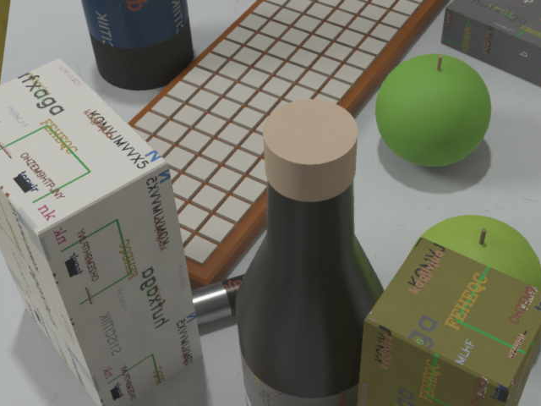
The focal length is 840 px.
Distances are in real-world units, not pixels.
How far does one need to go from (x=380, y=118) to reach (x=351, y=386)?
0.254m

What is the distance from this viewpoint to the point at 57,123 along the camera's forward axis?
0.383 m

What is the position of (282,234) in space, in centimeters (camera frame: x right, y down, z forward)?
(0.4, 1.1, 28.6)

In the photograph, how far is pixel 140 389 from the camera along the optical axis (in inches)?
18.09

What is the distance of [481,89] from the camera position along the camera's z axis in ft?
1.758

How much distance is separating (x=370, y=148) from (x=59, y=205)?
288mm

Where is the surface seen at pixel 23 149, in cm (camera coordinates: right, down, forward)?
(-10.9, -2.4, 37.3)

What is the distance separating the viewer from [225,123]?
23.07 inches

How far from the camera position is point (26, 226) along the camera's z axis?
35.1 cm

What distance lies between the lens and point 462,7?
63.6 cm

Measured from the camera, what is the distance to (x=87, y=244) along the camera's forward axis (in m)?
0.362

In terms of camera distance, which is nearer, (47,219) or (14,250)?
(47,219)

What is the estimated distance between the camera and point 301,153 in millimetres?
259

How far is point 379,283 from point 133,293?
0.432ft

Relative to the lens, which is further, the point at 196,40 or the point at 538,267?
the point at 196,40

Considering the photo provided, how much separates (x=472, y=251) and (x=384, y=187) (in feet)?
0.442

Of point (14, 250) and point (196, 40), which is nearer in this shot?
point (14, 250)
